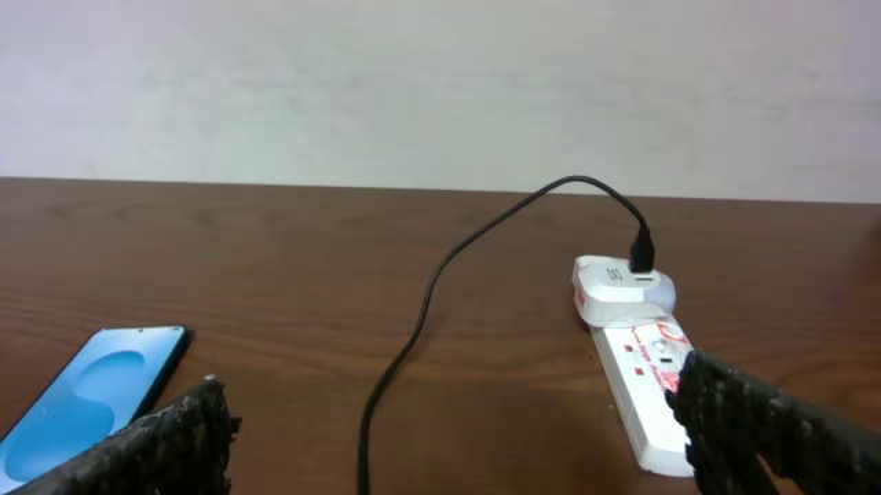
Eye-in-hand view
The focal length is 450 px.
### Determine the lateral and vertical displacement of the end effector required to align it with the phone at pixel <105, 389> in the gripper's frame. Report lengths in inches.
9.1 inches to the left, then 5.8 inches down

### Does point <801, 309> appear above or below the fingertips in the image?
above

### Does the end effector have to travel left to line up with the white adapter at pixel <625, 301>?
no

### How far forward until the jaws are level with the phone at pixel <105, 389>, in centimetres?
16.5 centimetres

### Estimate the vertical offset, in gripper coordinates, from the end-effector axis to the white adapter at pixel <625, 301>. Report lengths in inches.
4.0 inches down

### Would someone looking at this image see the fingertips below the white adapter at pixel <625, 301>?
yes

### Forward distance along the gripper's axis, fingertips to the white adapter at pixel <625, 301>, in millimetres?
207 millimetres

